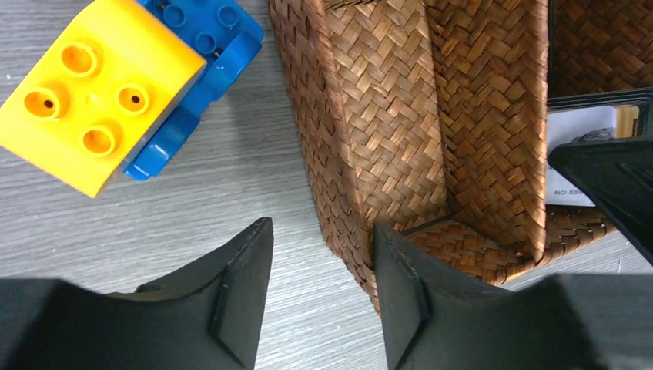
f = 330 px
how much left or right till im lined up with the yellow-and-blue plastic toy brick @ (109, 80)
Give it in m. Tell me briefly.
0.062 m to the left, more or less.
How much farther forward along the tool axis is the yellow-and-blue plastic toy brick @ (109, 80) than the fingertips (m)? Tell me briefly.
Still 0.006 m.
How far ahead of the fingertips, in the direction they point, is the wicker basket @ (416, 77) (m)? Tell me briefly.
That'd be 0.104 m.
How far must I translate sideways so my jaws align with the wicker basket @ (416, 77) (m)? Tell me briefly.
My estimate is 0.060 m to the right.
